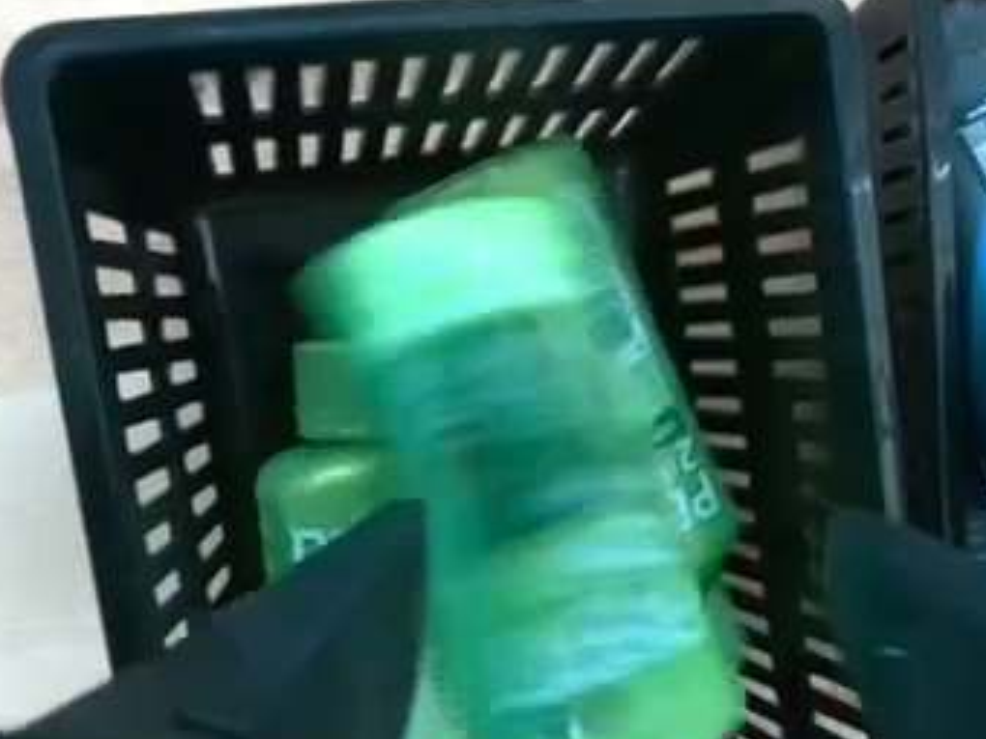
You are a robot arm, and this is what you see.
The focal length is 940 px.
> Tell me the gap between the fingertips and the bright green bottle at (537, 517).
About 0.036 m.
